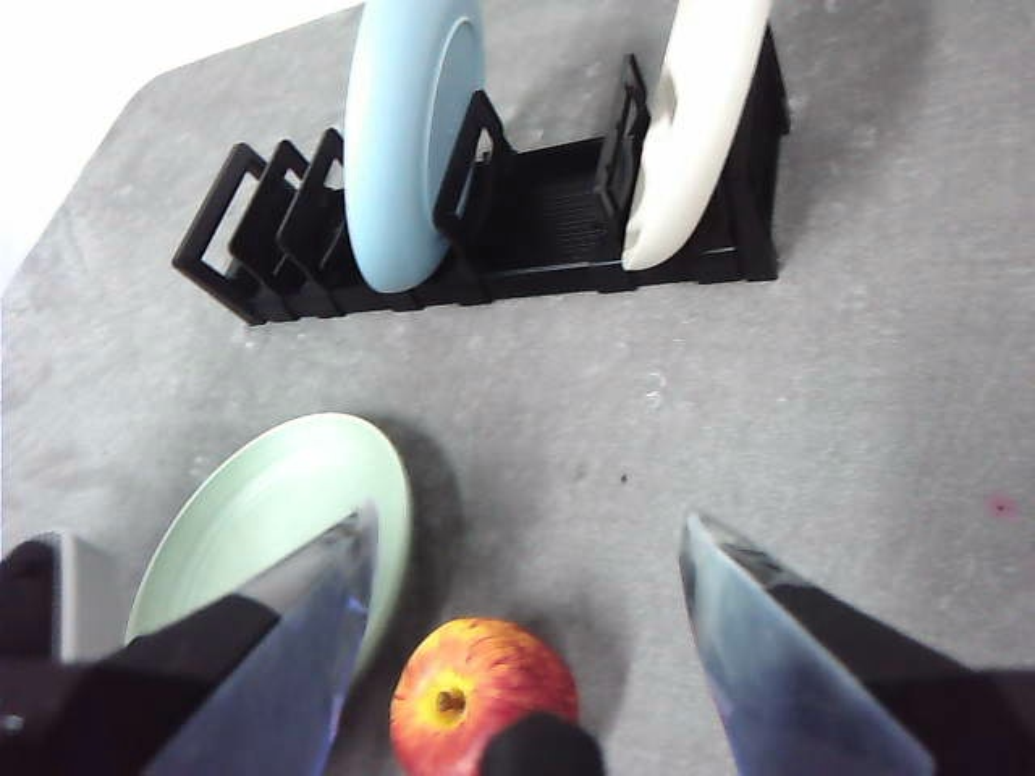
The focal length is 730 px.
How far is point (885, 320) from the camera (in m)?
0.34
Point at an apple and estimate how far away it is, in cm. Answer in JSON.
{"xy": [477, 687], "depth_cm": 27.7}
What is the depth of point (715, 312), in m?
0.39
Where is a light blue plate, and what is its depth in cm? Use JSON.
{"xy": [413, 136], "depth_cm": 35.4}
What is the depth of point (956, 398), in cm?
31.4
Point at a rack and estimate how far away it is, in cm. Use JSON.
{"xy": [534, 212], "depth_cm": 48.2}
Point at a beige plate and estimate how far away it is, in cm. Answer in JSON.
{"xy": [688, 122], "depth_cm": 28.1}
